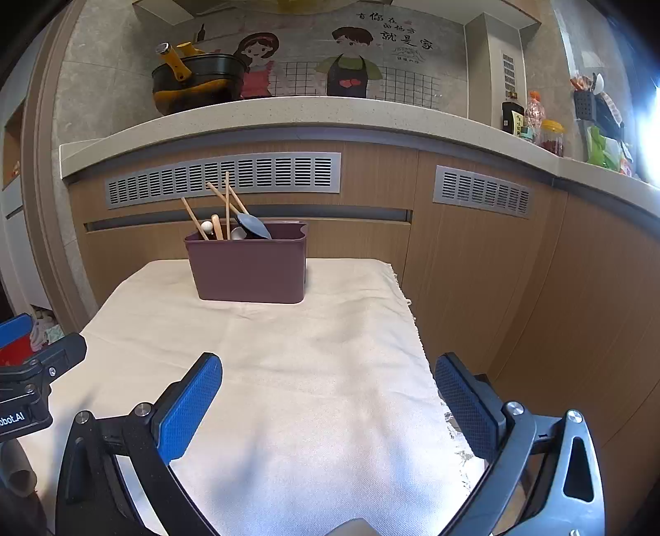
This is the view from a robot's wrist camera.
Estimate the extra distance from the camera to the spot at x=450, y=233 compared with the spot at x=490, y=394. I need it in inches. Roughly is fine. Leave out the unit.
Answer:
17
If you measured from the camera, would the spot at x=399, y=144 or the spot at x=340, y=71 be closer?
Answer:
spot at x=399, y=144
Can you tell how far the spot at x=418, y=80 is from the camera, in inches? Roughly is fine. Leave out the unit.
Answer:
30
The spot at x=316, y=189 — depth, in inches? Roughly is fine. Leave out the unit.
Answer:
18
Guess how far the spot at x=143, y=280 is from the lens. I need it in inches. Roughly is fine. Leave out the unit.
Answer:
17
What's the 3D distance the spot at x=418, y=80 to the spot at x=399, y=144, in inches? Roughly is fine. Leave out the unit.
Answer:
28
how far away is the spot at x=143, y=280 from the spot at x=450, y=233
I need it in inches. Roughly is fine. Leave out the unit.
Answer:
26
